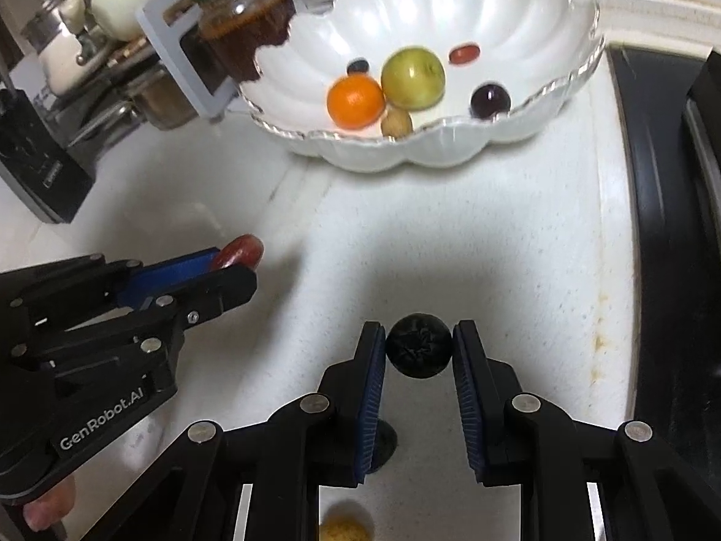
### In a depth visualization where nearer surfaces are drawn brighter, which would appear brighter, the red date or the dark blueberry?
the dark blueberry

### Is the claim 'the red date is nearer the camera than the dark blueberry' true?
no

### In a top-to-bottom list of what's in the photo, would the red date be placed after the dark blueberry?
no

